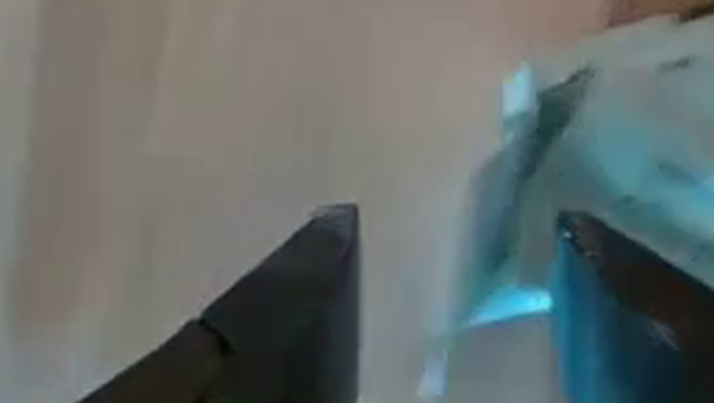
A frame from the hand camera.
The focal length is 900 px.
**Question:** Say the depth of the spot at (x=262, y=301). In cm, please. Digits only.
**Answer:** 8.1

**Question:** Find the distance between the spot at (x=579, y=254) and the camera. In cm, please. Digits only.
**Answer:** 9.6

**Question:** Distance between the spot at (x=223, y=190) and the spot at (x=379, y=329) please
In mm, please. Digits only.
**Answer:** 28

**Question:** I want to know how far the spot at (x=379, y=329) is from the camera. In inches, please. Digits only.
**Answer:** 4.9

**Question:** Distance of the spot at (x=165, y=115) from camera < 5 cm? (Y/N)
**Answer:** N

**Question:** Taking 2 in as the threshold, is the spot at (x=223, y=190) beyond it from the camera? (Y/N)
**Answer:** Y

